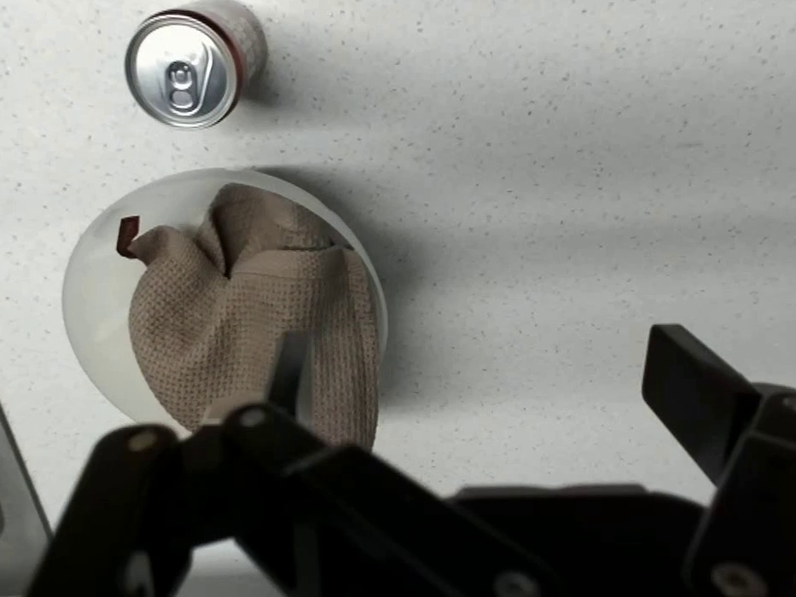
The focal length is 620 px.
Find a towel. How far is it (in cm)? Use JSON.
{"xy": [253, 307], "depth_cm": 38.1}
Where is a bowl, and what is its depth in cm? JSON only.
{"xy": [99, 293], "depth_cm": 40.5}
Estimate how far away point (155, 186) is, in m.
0.35
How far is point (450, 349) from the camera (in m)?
0.50
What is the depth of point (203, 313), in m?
0.42
